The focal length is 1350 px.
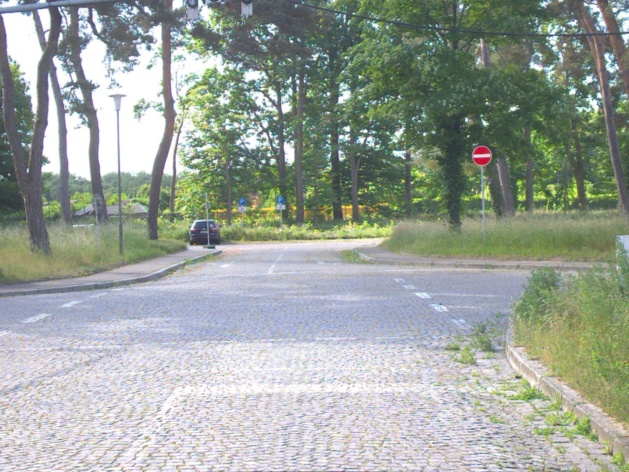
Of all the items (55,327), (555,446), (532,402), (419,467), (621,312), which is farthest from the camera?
(55,327)

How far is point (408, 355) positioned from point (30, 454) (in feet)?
20.4

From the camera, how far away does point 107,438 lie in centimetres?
929

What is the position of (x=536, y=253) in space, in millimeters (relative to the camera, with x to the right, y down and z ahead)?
(6281, 476, 38068)

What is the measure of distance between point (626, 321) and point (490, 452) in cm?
290

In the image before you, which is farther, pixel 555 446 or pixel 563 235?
pixel 563 235

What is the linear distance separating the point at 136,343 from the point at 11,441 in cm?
690

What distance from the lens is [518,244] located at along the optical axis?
1546 inches

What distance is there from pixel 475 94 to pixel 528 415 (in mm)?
32197

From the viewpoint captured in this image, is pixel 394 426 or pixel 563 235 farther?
pixel 563 235

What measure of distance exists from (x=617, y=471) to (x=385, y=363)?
5427 mm

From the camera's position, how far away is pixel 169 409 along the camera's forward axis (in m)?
10.5

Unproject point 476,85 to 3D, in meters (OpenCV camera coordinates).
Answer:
(5.12, -4.71, 42.48)

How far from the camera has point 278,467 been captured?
811 centimetres

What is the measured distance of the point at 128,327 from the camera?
18777 millimetres

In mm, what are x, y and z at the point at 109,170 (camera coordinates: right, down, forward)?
(-10261, -3255, 67304)

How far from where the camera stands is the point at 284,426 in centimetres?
962

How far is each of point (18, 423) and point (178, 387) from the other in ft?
6.67

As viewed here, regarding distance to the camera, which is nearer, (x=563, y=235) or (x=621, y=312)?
(x=621, y=312)

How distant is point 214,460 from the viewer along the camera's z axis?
8327mm

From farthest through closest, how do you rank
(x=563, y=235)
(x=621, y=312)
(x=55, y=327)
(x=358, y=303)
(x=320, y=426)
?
1. (x=563, y=235)
2. (x=358, y=303)
3. (x=55, y=327)
4. (x=621, y=312)
5. (x=320, y=426)

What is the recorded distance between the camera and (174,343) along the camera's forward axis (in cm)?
1595

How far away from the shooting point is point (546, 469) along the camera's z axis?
8.28 metres
